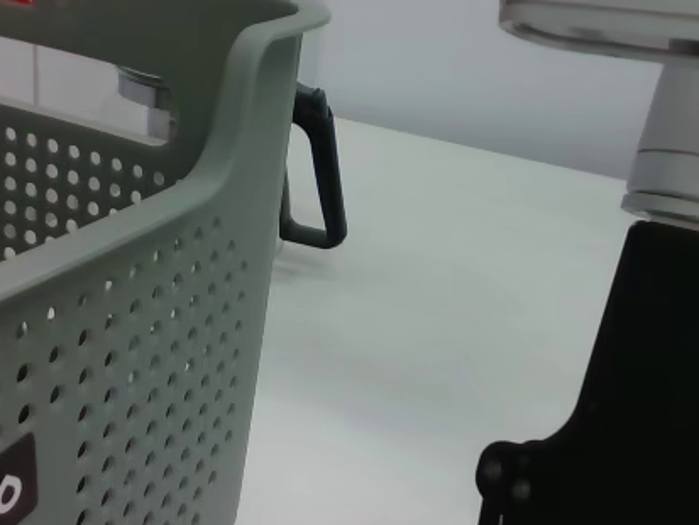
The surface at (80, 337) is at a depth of 239 mm.
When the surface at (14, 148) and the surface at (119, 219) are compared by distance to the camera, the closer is the surface at (119, 219).
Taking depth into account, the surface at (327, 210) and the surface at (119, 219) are 371 mm apart.
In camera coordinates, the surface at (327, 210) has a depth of 604 mm.
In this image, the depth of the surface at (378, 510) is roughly 408 mm.
